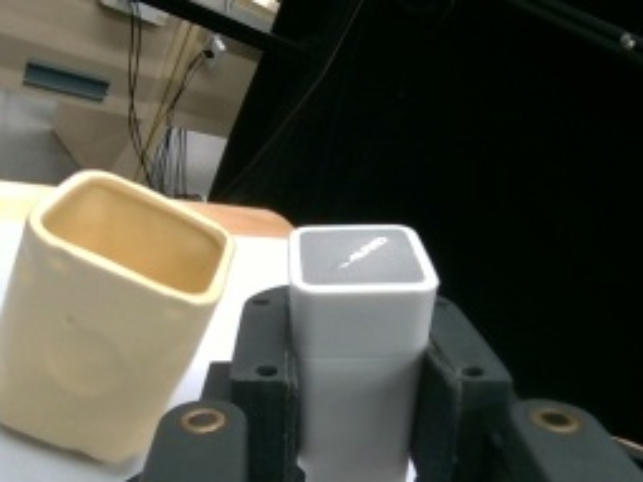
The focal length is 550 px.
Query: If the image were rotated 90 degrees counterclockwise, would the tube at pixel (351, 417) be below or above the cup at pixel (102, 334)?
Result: Above.
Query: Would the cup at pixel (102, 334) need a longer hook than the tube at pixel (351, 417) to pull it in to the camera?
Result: Yes.
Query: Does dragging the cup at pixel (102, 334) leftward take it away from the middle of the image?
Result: Yes.
